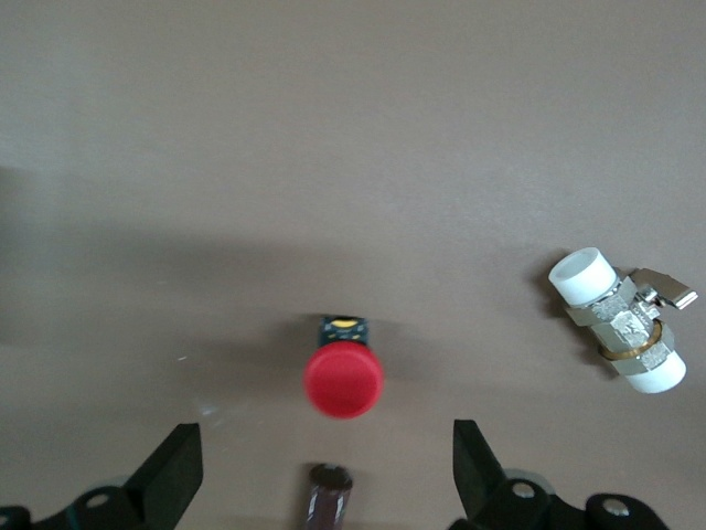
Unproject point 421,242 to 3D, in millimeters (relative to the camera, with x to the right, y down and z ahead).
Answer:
(42, -18, 276)

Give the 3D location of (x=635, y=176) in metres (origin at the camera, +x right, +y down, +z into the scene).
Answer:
(0.183, -0.061, 0.278)

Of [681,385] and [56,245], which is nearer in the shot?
[56,245]

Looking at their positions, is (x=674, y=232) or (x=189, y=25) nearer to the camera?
(x=189, y=25)

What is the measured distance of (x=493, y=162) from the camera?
27.3 centimetres

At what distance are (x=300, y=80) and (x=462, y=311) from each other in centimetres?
18.0

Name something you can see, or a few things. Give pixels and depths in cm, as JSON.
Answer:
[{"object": "red button", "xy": [344, 379], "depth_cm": 20.6}]

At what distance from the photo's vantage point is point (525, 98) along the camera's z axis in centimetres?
27.0

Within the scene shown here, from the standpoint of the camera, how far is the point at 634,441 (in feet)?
0.975

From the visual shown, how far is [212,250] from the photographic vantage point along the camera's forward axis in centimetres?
27.1

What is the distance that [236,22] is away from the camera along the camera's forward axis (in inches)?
10.14

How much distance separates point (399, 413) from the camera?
0.287 meters

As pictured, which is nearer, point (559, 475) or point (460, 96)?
point (460, 96)

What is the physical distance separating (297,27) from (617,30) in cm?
20.1

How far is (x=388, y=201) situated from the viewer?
0.895ft

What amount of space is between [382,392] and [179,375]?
134 mm

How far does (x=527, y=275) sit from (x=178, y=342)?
0.764 ft

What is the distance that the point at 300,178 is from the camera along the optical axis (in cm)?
26.9
